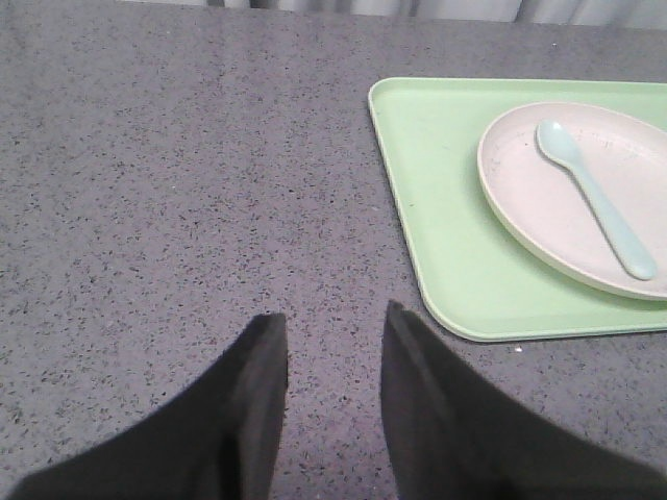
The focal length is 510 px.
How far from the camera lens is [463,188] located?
39.7 cm

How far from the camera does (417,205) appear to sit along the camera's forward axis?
1.245ft

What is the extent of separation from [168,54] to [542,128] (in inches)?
13.38

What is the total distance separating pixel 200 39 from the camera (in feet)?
1.635

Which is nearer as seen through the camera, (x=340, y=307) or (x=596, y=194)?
(x=340, y=307)

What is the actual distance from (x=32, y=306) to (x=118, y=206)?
0.085 m

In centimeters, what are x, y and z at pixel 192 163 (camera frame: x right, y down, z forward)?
(-10.7, -4.8, 38.5)

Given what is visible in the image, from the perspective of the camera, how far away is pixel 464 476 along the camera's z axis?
6.7cm

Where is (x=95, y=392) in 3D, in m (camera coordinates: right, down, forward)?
(-0.124, 0.086, 0.266)

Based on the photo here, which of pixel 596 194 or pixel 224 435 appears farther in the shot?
pixel 596 194

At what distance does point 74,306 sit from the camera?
29.7cm

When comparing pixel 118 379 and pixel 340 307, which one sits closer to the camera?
pixel 118 379

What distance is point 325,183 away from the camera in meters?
0.386

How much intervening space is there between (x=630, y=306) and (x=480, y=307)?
0.102 metres

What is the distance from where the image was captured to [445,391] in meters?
0.080

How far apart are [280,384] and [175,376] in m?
0.188

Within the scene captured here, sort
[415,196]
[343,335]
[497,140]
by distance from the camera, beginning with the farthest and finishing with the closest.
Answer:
[497,140]
[415,196]
[343,335]

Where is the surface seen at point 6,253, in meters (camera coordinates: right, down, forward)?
(-0.200, 0.016, 0.315)

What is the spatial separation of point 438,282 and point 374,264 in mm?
43

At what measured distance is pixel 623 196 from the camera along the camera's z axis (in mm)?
405

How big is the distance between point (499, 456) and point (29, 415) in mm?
266

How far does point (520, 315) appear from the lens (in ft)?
1.064

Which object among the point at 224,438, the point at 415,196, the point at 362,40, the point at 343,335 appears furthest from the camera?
the point at 362,40
